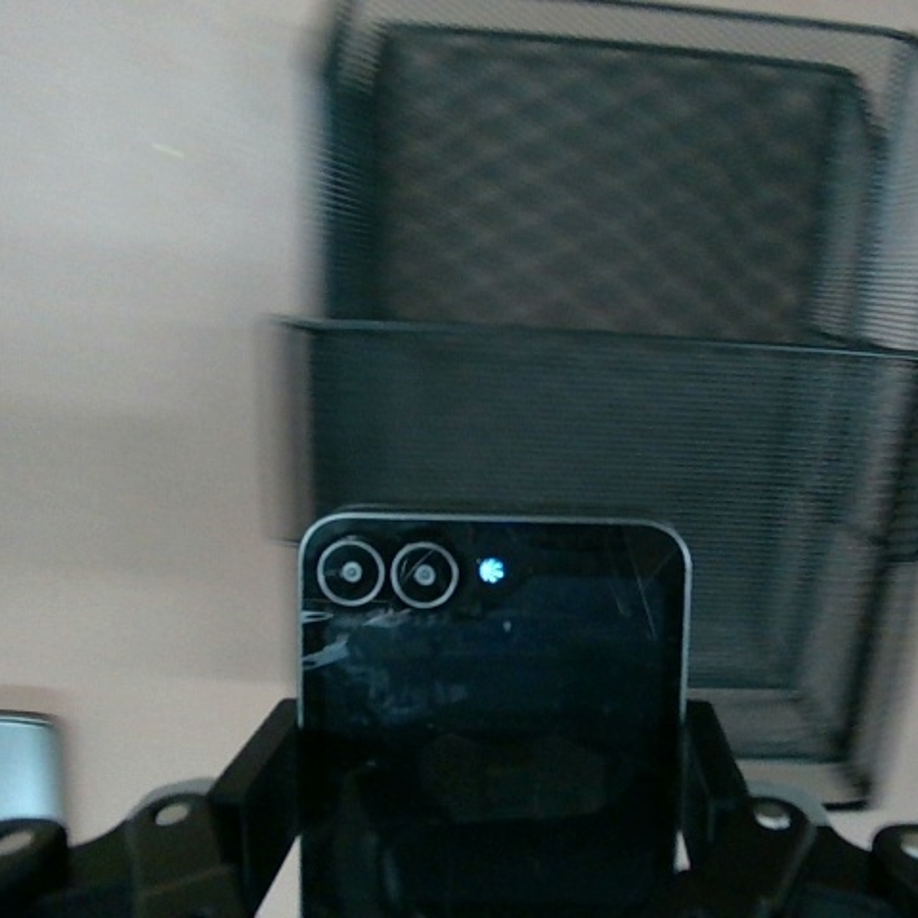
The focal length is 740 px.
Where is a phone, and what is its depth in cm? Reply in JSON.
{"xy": [492, 677], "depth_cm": 14.4}
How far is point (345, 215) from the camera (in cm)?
30.9
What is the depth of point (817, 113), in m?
0.388
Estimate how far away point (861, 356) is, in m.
0.279
